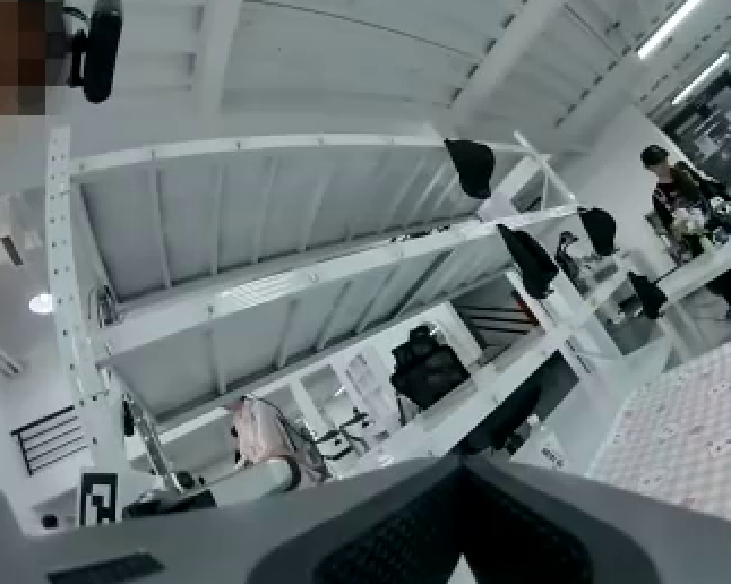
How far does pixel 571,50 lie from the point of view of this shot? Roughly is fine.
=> around 2.4 meters
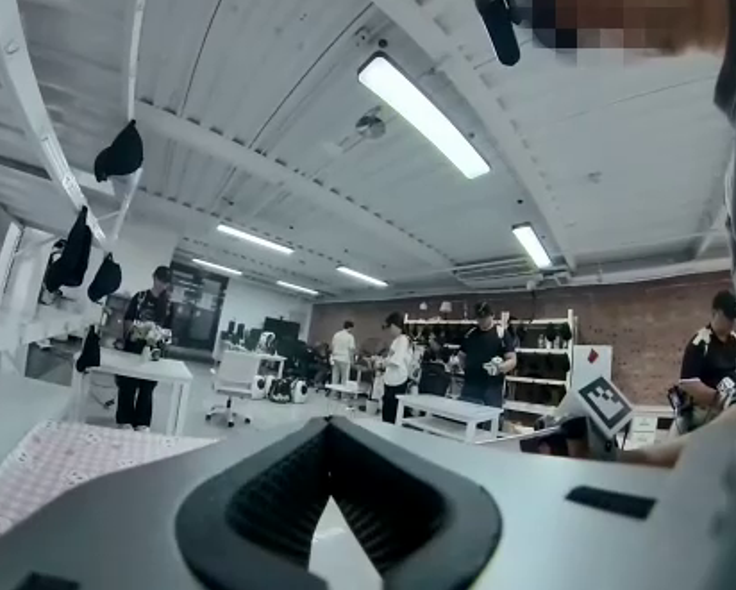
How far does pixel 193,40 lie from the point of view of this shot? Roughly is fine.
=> around 1.1 meters
